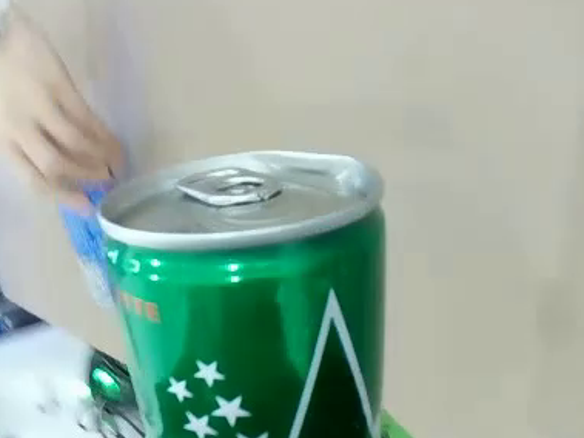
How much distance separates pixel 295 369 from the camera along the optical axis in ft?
0.295

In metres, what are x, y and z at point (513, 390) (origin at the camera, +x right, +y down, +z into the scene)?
(0.100, 0.075, 0.226)

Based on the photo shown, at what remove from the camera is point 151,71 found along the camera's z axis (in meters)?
0.419

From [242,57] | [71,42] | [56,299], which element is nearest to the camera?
[242,57]

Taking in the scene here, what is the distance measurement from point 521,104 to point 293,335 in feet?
0.520

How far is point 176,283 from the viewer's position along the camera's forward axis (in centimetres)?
8.6

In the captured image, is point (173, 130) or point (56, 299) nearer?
point (173, 130)

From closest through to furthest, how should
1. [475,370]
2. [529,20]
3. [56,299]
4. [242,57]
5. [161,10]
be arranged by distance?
[529,20]
[475,370]
[242,57]
[161,10]
[56,299]

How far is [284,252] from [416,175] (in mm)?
176

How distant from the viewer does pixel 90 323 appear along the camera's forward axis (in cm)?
66.2

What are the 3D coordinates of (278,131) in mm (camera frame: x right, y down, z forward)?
(-8, -50, 317)

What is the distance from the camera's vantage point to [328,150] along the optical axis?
288 mm

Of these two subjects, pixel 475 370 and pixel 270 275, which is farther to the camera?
pixel 475 370

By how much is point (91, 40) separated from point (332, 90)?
0.325m

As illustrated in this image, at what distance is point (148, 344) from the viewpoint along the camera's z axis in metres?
0.094

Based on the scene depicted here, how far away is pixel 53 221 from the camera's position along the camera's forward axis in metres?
0.699

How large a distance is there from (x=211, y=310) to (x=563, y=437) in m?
0.195

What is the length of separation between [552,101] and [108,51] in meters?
0.399

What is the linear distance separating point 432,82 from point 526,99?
45mm

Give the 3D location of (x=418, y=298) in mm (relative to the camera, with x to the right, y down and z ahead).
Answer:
(61, 38, 261)

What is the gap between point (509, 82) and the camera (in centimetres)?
20.4

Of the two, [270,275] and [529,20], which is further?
[529,20]

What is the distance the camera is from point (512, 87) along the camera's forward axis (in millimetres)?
204
